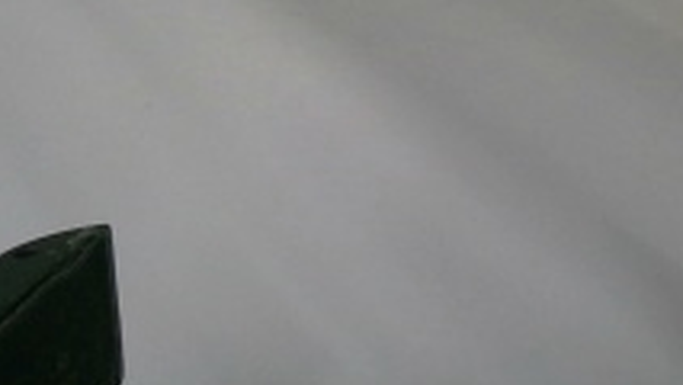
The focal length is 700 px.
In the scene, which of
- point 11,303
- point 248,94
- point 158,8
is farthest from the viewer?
point 158,8

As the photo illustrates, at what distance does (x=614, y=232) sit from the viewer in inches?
6.49

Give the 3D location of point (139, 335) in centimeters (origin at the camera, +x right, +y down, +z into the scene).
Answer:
(-4.6, 3.3, 16.3)

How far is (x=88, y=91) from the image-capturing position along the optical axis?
21.9 cm

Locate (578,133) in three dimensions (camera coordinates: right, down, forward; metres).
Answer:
(0.065, -0.016, 0.186)

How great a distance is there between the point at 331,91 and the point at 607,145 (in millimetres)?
80

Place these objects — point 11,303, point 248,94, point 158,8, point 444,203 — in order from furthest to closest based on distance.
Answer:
point 158,8
point 248,94
point 444,203
point 11,303

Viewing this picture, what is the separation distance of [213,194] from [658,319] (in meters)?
0.11

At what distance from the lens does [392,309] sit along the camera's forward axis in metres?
0.16

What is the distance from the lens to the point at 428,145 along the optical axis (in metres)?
0.19

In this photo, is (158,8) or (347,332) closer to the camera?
(347,332)

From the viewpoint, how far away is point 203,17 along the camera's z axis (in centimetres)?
23.6

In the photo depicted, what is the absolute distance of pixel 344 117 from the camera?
19.9 cm

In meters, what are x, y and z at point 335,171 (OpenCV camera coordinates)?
(-0.001, -0.006, 0.187)

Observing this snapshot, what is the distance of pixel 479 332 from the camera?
6.02 inches

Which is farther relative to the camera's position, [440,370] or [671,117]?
[671,117]

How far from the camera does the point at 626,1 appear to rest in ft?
0.72

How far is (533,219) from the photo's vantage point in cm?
17.0

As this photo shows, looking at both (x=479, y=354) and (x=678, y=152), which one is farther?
(x=678, y=152)

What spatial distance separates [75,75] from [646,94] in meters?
0.17

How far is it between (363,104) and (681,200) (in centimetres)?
8.9

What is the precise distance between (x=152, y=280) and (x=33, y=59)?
10.3 cm

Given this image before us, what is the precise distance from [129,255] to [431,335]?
0.256ft
